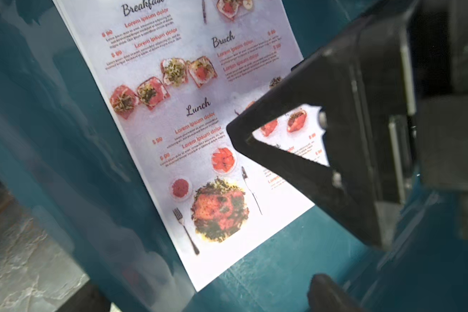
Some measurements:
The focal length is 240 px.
In the tool frame, the SPECIAL MENU sheet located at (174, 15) is offset from the fingertips by 0.02 m to the left, 0.09 m up and 0.11 m forward.
